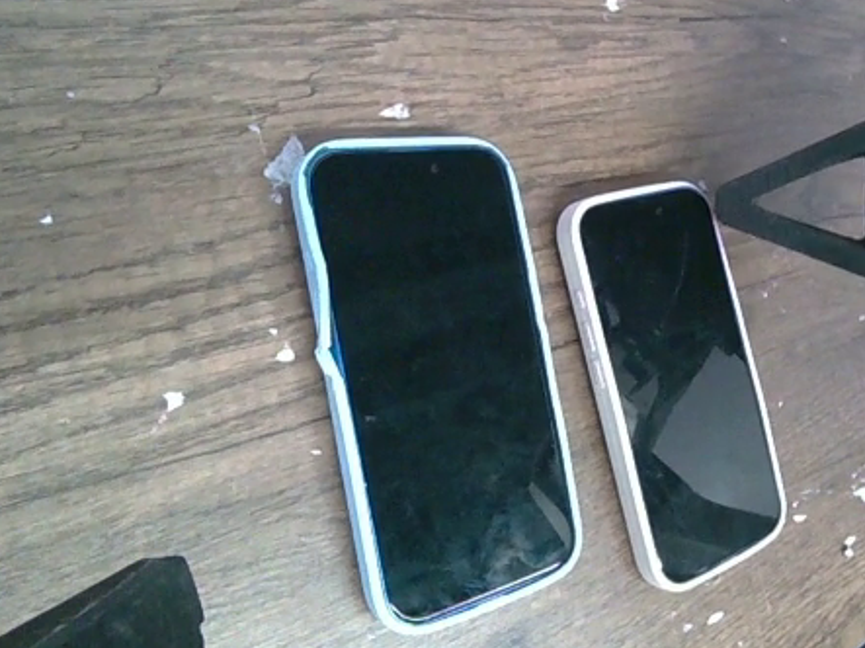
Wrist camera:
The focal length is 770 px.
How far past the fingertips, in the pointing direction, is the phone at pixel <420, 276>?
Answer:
Approximately 154 mm.
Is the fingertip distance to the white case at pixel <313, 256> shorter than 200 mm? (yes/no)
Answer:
Yes.
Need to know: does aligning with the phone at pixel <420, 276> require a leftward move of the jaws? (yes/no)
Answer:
Yes.
